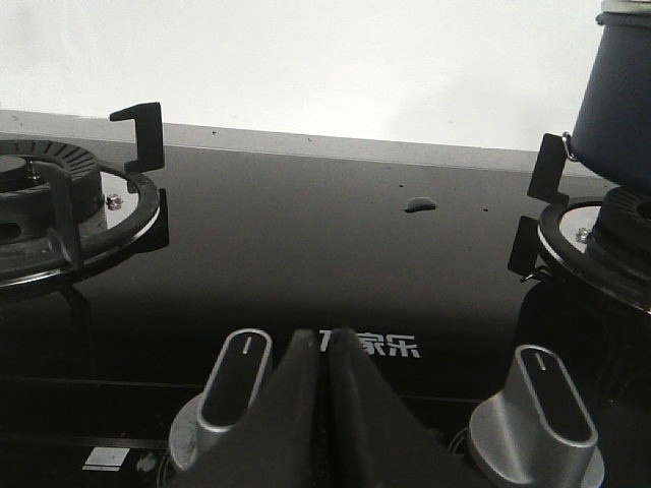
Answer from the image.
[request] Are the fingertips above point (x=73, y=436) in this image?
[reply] Yes
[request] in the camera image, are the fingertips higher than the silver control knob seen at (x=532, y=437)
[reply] Yes
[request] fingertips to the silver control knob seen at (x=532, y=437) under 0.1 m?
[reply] Yes
